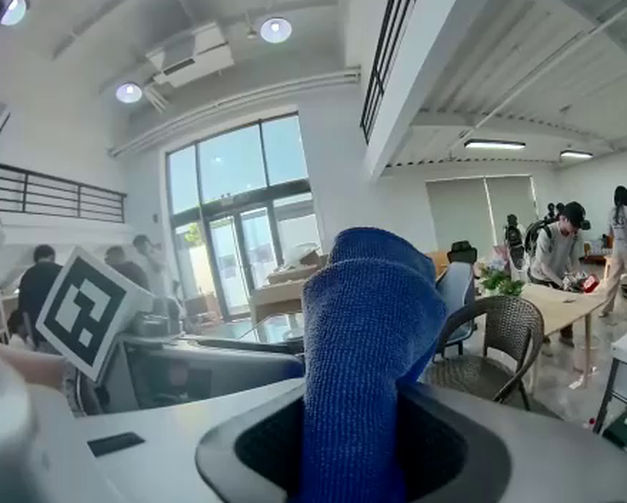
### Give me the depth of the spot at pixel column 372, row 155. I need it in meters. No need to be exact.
3.4

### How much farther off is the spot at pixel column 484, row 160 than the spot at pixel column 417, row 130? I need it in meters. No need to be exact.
1.2

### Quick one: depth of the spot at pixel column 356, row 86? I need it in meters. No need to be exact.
4.2

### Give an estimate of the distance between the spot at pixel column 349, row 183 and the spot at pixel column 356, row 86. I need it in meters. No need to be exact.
2.4

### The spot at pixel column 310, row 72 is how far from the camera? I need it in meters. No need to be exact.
3.9

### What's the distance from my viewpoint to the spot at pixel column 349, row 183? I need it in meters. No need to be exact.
4.3

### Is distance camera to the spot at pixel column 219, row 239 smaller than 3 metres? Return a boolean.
False

